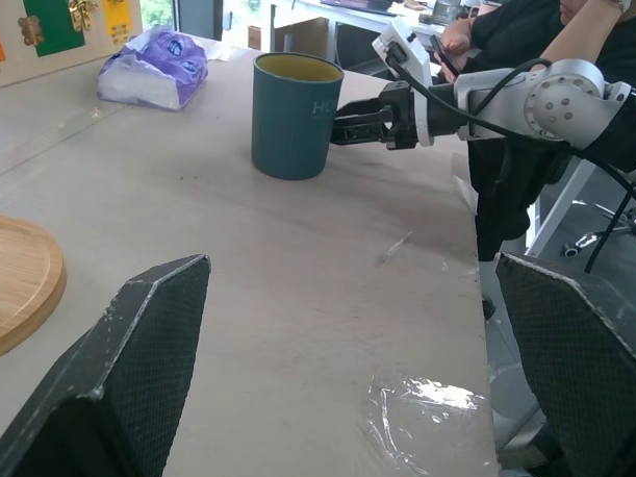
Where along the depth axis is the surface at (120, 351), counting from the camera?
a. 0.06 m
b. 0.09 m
a
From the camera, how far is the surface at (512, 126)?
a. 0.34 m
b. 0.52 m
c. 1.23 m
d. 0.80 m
a
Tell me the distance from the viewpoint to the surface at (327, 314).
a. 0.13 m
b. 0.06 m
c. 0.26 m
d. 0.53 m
c
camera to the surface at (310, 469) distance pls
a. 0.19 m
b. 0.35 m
a
